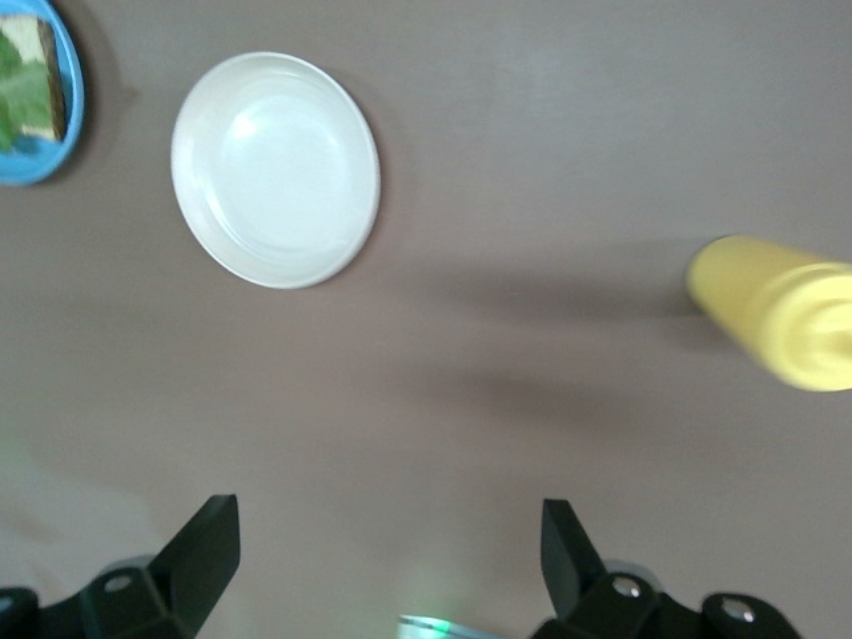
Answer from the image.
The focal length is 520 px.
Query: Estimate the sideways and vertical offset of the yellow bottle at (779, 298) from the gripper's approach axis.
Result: Aligning the claw with the yellow bottle at (779, 298) in the end effector's frame takes 19.3 cm right and 5.9 cm up.
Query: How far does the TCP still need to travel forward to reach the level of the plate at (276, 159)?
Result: Counting only the direction the gripper points, the plate at (276, 159) is ahead of the jaw tips by 32.2 cm.
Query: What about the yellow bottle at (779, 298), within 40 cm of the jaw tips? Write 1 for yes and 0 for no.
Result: 1
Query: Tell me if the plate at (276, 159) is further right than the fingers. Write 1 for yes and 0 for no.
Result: 0
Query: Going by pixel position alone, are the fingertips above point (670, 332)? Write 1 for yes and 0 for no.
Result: 0.
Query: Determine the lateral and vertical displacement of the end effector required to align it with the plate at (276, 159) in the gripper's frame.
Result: The in-plane displacement from the gripper axis to the plate at (276, 159) amounts to 12.4 cm left and 17.0 cm up.
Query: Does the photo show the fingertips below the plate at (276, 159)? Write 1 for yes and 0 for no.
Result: 1.
